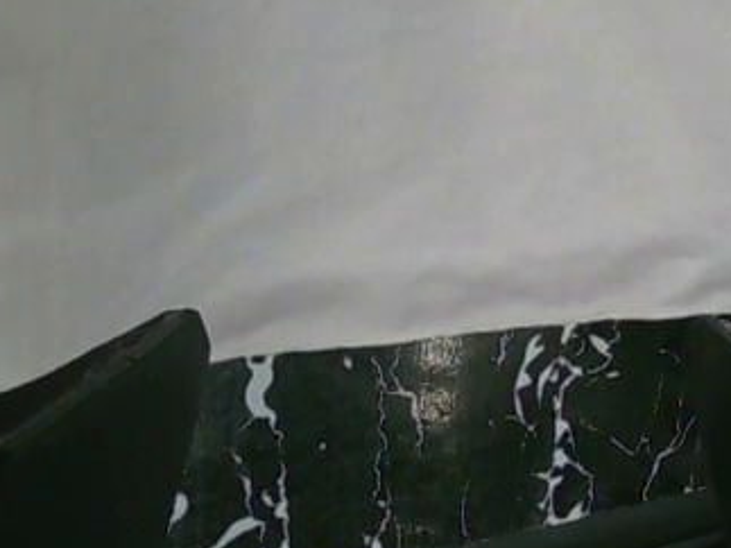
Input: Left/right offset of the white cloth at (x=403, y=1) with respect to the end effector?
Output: 1.5 centimetres left.
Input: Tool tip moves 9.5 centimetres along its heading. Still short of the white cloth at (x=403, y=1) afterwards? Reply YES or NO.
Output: YES.
